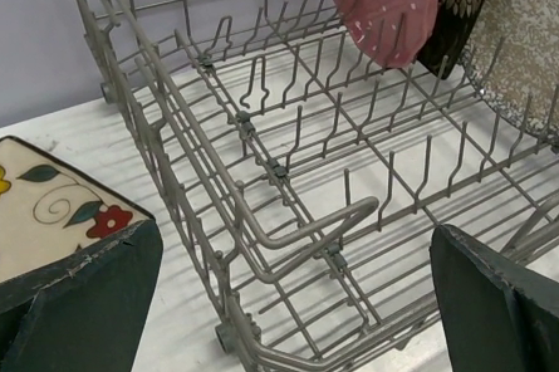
State which side of the image the cream floral square plate at pixel (11,210) should be moved toward to align with the gripper.
right
When the rack at pixel (308,166) is moved to the cream floral square plate at pixel (11,210), does it go right or left in the photo?
left
